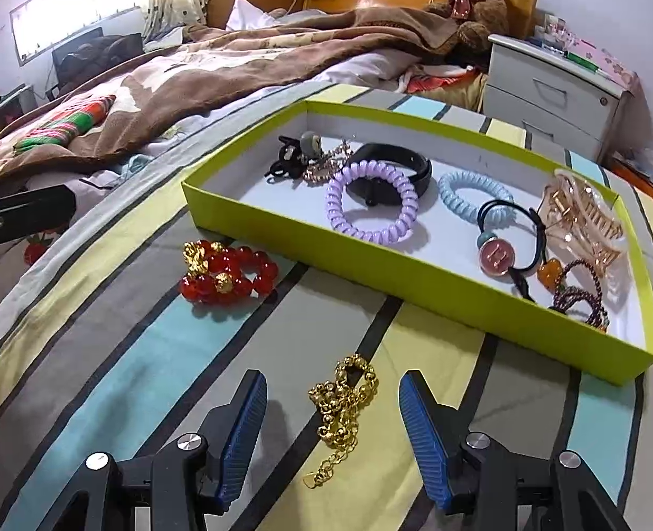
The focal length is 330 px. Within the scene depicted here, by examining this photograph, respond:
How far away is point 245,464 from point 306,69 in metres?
0.80

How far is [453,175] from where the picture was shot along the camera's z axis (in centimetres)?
21.6

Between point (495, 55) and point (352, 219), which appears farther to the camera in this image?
point (495, 55)

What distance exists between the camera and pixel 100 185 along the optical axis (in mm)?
402

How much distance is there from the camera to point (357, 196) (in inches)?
8.22

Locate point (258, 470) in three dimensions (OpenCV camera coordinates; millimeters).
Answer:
(-26, 77, 104)

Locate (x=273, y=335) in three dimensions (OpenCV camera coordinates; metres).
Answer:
(-0.024, 0.032, 0.146)

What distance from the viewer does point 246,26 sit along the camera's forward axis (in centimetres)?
141.8

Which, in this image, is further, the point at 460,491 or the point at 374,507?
the point at 374,507

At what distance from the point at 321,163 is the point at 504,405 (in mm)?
191

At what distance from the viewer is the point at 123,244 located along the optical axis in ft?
0.64

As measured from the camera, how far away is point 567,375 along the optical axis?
0.397 feet

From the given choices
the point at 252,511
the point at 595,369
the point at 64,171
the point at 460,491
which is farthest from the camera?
the point at 64,171

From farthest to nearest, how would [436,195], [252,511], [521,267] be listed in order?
[436,195] > [521,267] > [252,511]

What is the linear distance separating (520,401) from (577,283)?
0.306ft

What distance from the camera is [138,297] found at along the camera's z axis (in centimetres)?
16.4

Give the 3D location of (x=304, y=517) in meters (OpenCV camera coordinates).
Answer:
(-0.008, 0.090, 0.091)

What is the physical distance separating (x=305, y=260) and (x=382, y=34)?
85.0 centimetres

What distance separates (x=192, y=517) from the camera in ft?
0.15

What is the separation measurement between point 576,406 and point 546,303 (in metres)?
0.06

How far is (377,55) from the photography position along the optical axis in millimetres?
670

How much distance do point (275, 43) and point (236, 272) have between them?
1154mm
